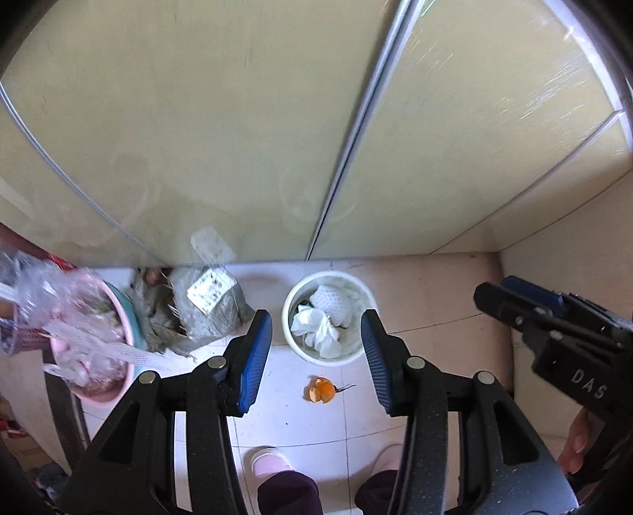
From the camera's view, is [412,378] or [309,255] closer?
[412,378]

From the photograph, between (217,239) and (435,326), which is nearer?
(217,239)

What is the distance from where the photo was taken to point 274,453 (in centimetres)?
44.8

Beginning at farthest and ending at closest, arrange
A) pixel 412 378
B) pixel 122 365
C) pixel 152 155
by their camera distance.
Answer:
1. pixel 122 365
2. pixel 152 155
3. pixel 412 378

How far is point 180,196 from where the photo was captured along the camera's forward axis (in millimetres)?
258

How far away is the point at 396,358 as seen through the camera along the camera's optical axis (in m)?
0.076

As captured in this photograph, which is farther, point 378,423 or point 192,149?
point 378,423

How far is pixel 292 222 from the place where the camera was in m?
0.370

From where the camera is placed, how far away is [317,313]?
0.525m

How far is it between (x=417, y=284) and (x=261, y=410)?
55.2 centimetres

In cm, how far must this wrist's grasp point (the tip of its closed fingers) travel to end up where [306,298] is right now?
41.9

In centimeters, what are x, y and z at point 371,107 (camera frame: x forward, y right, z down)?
(16.8, 4.4, -12.0)

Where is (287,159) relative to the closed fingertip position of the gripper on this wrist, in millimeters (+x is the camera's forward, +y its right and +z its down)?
(95, -29, -129)

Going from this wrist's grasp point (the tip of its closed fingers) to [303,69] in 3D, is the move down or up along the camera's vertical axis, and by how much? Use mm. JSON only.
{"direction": "up", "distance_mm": 161}

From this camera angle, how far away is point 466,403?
0.176 feet

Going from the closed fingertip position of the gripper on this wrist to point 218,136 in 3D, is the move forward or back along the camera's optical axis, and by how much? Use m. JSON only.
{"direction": "forward", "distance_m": 0.051}

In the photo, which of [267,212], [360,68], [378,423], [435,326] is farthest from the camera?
[435,326]

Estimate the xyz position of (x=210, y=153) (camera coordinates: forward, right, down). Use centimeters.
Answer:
(19.9, -10.1, -9.6)

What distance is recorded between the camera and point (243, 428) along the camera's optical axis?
0.483 meters

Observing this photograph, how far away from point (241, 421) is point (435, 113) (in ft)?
2.289

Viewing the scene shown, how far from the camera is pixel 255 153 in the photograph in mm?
211

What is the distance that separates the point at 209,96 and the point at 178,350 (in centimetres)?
55.5

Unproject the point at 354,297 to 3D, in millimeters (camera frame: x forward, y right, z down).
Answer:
(497, 76, 87)

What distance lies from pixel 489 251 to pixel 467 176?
1.859 ft

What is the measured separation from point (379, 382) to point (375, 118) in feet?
0.637

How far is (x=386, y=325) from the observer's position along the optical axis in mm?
621

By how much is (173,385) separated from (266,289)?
54.7cm
